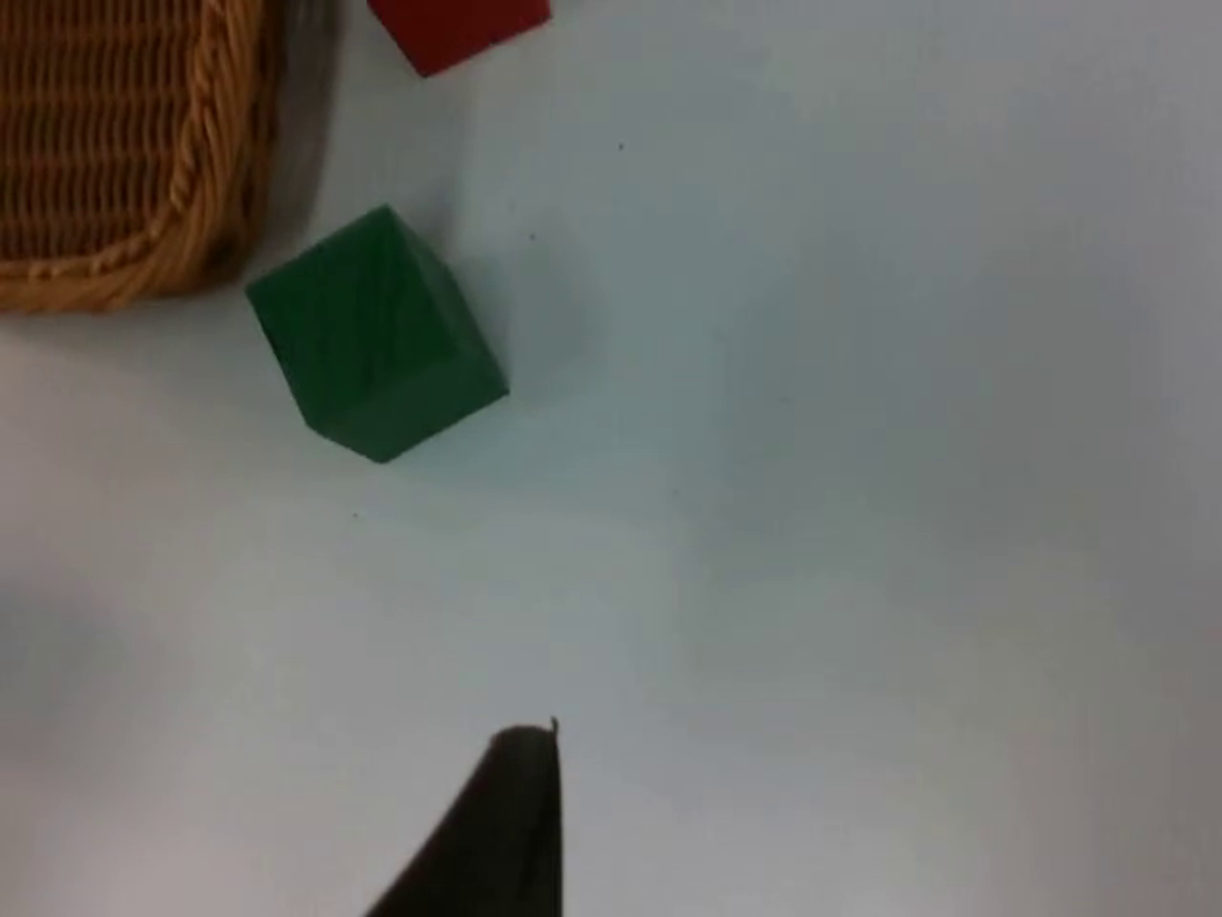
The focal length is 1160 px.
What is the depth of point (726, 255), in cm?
36.2
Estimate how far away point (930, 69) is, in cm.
35.8
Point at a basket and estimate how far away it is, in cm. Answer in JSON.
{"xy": [138, 104], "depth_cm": 40.5}
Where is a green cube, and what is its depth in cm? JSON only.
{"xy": [375, 339], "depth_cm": 32.8}
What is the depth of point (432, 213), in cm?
38.7
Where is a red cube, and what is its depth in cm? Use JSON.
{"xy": [440, 33], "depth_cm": 37.6}
